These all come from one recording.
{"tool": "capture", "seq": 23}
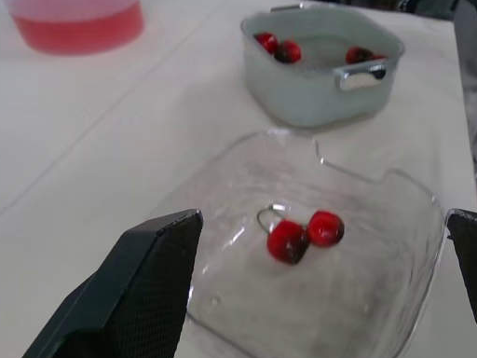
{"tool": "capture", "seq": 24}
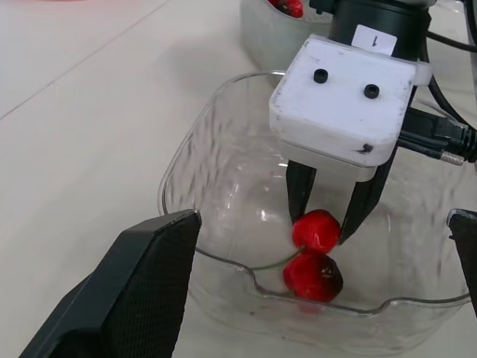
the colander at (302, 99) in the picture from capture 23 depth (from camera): 35.5 centimetres.
